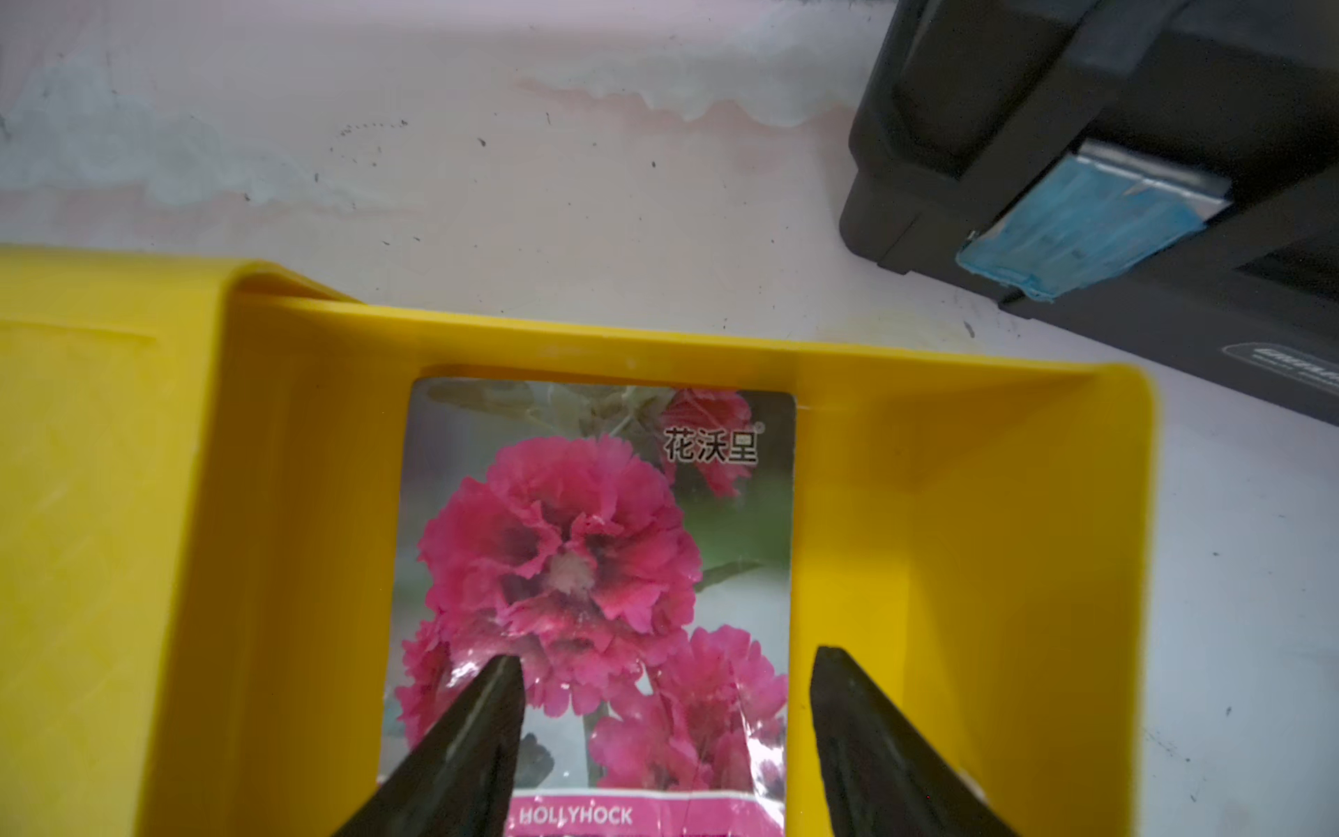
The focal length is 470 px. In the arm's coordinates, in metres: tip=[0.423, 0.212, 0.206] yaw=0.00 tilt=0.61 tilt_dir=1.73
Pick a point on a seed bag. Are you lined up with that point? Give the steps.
Seed bag: pixel (594, 544)
Going straight down, the gripper lands at: (679, 625)
Offset right in the picture ≈ -0.023 m
Offset up in the picture ≈ 0.020 m
Picture right, in the arm's axes = (cos(yaw), sin(yaw)) = (cos(0.00), sin(0.00)) = (1.000, 0.000)
Picture up, in the arm's axes = (-sin(yaw), cos(yaw)) = (0.000, 1.000)
Move = offset right * picture right + offset up * picture up = -0.023 * (1.000, 0.000) + 0.020 * (0.000, 1.000) = (-0.023, 0.020) m
Goal = tip + move = (0.423, 0.212) + (-0.023, 0.020) = (0.400, 0.232) m
Distance to move = sqrt((-0.023)^2 + 0.020^2) = 0.030 m
Lined up (within 0.02 m)? 0.030 >= 0.02, so no
